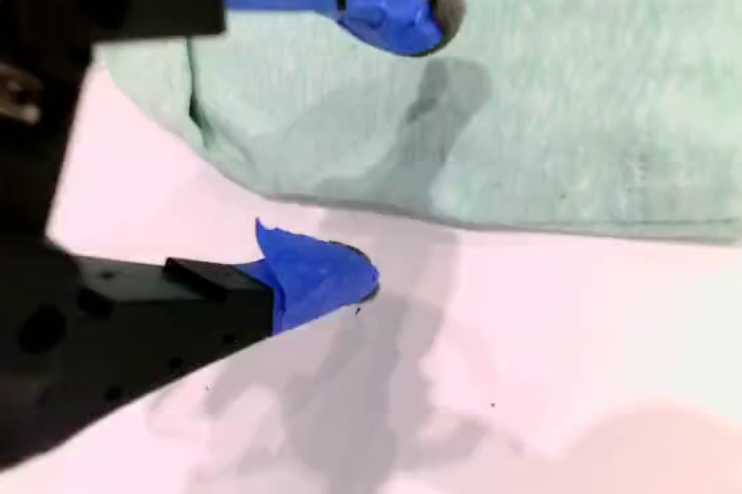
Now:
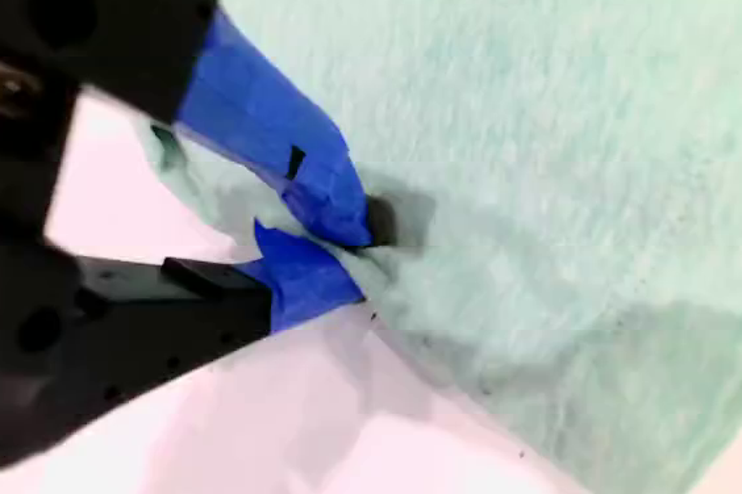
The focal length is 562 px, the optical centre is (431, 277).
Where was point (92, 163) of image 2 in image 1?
[86, 240]
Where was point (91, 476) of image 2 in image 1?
out of view
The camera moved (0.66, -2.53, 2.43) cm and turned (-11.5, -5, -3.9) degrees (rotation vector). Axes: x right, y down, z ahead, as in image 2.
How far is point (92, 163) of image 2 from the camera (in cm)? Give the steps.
Match in image 1: (86, 240)
Lens distortion: too large to triangulate
Estimated depth ≈ 19.6 cm
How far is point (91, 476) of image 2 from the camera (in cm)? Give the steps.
Match in image 1: out of view, so can't triangulate
Estimated depth ≈ 18.3 cm
